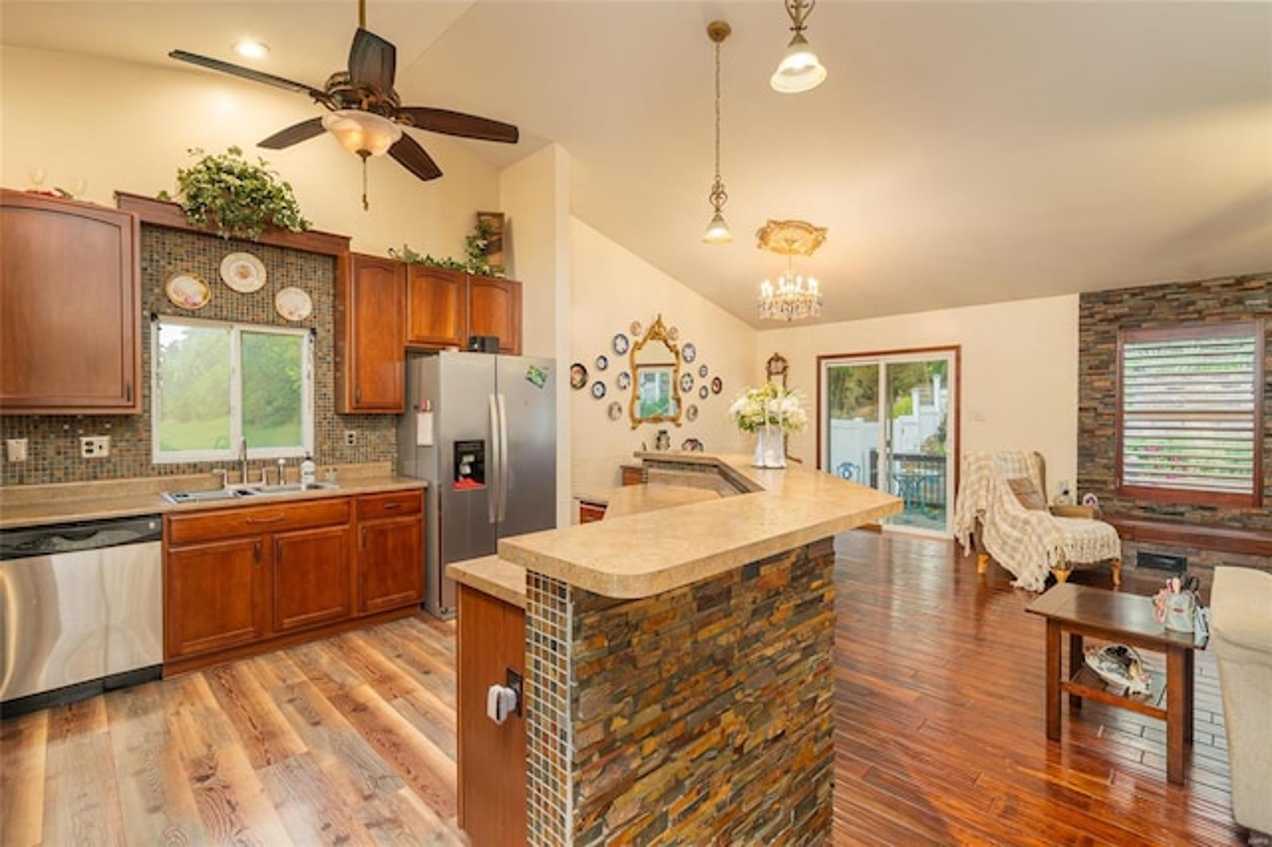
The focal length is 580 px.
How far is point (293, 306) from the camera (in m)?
3.971
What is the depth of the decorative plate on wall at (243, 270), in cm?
374.2
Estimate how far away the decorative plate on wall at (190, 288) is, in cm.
352.3
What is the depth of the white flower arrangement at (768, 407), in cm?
287.7
